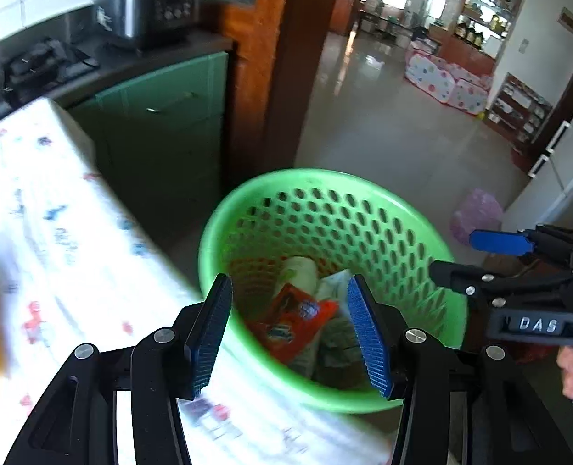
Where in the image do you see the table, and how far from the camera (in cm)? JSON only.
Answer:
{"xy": [58, 212], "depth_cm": 21.4}

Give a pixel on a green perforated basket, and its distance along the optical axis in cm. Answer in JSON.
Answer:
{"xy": [334, 182], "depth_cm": 34.5}

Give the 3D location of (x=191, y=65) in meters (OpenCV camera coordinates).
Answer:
(-0.245, -0.421, 0.602)

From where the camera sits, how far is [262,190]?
11.89 inches

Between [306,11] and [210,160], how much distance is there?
0.581 metres

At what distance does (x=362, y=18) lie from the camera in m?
4.083

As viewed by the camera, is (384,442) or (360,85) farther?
(360,85)

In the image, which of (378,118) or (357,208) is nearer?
(357,208)

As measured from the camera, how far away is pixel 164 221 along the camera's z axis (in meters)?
0.923

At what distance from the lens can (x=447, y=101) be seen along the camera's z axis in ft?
8.811

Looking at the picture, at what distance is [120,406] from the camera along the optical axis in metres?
0.138

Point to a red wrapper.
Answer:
(295, 317)

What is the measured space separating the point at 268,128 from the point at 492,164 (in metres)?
2.402

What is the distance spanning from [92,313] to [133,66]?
561 millimetres

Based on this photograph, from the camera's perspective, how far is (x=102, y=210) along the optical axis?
0.747 ft

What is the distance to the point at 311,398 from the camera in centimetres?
16.5

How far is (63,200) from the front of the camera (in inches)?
8.79

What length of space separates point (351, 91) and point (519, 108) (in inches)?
98.12

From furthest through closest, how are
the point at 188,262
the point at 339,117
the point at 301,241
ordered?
the point at 339,117 → the point at 188,262 → the point at 301,241

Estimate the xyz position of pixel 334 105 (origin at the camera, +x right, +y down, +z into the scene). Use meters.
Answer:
(0.387, -1.015, 2.094)
